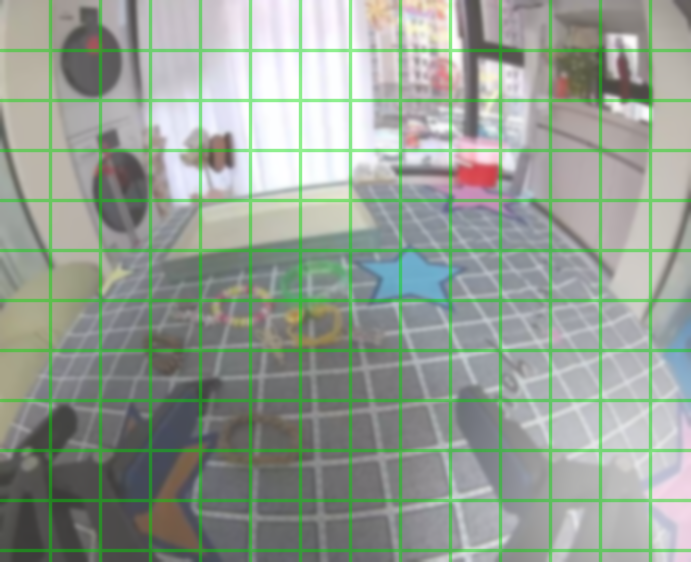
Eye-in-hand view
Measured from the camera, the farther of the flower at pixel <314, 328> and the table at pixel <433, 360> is the flower.
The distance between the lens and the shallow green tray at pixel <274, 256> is 37.2 centimeters.
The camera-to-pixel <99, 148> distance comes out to 110.2 centimeters.
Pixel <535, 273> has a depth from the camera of 34.0 centimeters.
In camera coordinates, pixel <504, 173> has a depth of 196.8 centimeters.
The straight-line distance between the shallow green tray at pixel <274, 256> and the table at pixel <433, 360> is 22.8 centimeters.
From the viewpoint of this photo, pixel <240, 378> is 23.6 centimeters away.
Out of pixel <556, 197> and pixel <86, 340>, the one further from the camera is pixel <556, 197>.
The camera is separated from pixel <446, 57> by 163.1 centimeters.
